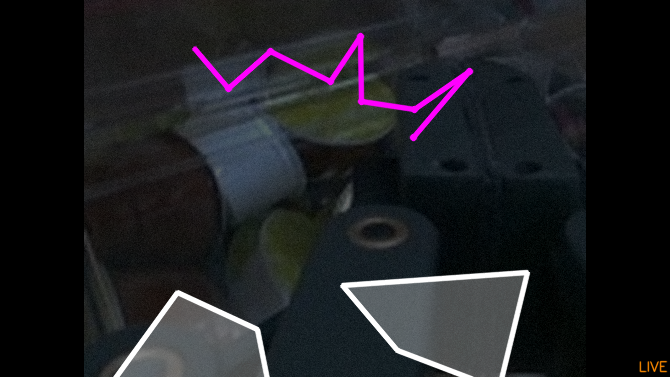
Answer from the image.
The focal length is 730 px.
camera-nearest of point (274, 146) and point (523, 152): Point (523, 152)
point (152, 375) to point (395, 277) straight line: 2.3cm
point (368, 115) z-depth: 26.4cm
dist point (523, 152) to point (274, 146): 16.8cm
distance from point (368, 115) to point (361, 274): 19.7cm
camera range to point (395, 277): 7.0cm
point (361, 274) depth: 7.1cm
